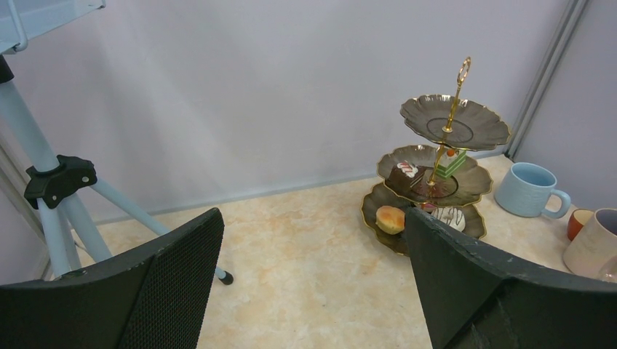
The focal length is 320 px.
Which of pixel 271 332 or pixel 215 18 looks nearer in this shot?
pixel 271 332

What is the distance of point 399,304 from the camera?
525 mm

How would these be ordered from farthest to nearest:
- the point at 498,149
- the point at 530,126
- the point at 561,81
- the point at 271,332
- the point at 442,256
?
the point at 498,149, the point at 530,126, the point at 561,81, the point at 271,332, the point at 442,256

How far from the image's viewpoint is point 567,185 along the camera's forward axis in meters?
0.802

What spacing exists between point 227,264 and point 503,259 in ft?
1.851

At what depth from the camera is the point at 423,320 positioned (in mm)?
503

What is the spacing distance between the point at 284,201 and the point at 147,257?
64.7cm

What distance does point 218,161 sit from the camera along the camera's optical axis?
69.9cm

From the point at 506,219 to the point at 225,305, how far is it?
61.1 centimetres

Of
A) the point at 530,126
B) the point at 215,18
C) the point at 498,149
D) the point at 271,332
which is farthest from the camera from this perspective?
the point at 498,149

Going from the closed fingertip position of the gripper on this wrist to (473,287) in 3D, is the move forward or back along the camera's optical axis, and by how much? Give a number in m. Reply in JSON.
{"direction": "back", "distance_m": 0.064}

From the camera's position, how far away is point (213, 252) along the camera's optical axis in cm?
13.5

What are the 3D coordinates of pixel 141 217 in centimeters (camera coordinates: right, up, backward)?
(-21.5, -5.3, -38.9)

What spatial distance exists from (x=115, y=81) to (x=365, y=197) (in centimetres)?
52.8

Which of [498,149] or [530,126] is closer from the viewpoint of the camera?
[530,126]

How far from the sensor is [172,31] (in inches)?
20.95

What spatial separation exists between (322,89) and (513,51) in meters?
0.478

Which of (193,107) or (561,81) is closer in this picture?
(193,107)

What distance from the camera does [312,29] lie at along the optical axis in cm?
59.3

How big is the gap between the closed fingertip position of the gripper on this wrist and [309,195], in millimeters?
602

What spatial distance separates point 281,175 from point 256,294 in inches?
12.06

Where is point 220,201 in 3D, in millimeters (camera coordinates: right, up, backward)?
(-220, -64, -746)

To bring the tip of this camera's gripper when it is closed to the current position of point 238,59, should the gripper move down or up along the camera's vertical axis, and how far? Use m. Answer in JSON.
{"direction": "up", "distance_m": 0.235}

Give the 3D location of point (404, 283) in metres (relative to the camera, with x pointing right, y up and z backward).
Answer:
(0.163, -0.193, -0.558)

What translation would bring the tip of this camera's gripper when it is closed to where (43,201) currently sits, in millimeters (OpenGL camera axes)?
(-255, -6, -144)

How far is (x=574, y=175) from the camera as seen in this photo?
0.779 meters

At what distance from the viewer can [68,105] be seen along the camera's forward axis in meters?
0.553
